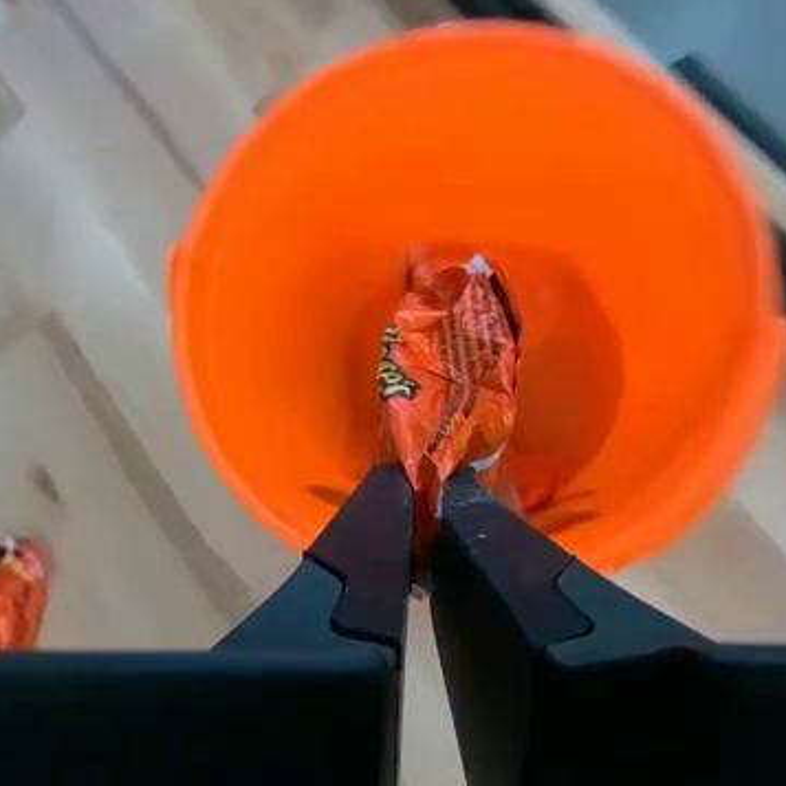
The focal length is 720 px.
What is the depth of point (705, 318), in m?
0.187
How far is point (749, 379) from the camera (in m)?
0.159
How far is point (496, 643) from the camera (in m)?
0.066
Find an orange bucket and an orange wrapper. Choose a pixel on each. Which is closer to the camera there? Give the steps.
Orange bucket: pixel (492, 137), depth ≈ 21.7 cm
Orange wrapper: pixel (448, 359), depth ≈ 11.4 cm
Comparison: 11.4 < 21.7
Answer: orange wrapper
